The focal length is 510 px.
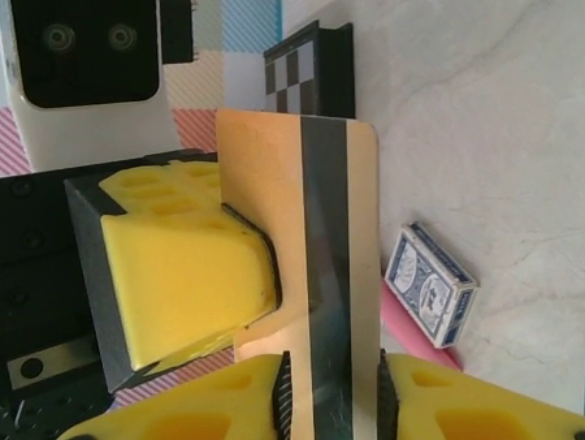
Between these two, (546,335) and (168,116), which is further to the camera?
(546,335)

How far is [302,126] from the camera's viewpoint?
86 millimetres

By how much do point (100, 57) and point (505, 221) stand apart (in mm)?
296

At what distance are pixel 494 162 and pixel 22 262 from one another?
0.31 m

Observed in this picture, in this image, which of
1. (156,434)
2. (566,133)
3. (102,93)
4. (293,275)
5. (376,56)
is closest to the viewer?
(156,434)

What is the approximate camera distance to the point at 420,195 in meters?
0.45

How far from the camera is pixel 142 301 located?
0.363 feet

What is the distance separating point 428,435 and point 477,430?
0.040ft

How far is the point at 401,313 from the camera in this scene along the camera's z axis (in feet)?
1.51

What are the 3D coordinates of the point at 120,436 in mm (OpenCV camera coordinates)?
(-21, 27, 66)

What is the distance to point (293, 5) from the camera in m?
0.69

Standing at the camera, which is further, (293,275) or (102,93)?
(102,93)

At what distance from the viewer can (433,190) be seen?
434 millimetres

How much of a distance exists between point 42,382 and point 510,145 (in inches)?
12.24

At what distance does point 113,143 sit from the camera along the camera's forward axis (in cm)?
17.0

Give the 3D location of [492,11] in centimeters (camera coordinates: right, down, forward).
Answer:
(14.4, -15.0, 35.0)

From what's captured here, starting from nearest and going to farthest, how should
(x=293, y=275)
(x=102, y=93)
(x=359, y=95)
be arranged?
(x=293, y=275) < (x=102, y=93) < (x=359, y=95)

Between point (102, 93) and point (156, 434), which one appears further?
point (102, 93)

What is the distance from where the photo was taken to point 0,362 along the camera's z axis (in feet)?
0.51

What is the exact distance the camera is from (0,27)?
0.15 meters

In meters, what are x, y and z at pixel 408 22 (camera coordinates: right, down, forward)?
(0.105, -0.178, 0.444)

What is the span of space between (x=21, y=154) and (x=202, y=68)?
0.27 meters

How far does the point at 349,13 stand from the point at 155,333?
508 mm
